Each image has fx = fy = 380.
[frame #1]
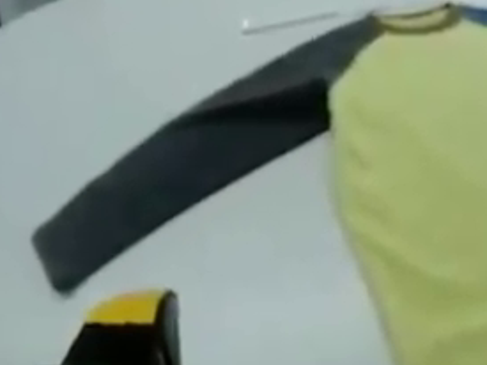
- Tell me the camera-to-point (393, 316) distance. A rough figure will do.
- 20 centimetres
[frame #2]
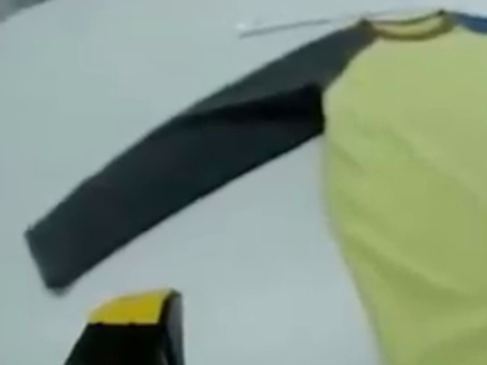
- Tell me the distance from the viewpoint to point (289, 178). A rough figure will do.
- 30 centimetres
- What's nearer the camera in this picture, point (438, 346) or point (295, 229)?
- point (438, 346)
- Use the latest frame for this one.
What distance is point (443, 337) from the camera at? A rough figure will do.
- 18 centimetres
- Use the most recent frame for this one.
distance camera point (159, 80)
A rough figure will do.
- 44 centimetres
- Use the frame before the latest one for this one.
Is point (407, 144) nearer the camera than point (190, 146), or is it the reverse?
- point (407, 144)
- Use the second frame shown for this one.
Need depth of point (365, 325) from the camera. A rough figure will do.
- 20 centimetres
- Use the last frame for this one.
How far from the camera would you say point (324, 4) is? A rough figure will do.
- 51 centimetres
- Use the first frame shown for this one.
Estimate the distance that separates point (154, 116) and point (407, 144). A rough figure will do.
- 26 centimetres
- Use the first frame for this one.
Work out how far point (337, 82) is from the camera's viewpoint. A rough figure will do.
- 34 centimetres
